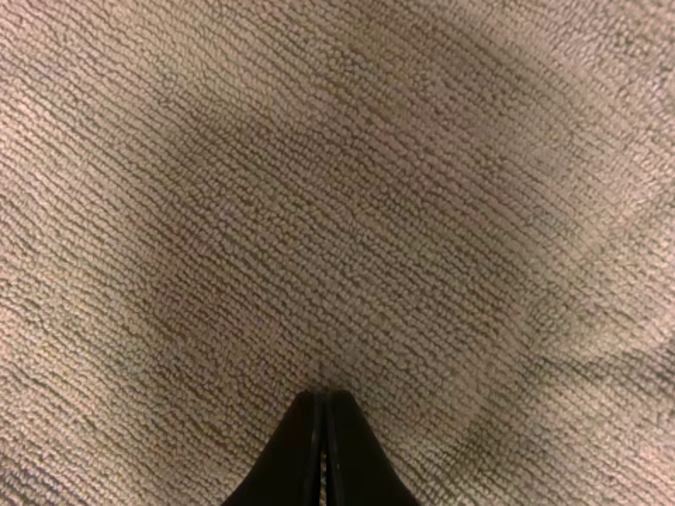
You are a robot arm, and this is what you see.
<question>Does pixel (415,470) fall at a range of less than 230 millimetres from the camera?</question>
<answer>yes</answer>
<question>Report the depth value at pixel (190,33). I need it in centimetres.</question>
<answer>9.5 centimetres</answer>
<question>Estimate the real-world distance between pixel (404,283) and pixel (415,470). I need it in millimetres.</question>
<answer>40 millimetres</answer>
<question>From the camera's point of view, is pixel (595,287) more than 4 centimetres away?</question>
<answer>yes</answer>
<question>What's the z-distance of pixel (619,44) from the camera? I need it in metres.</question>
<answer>0.092 metres</answer>
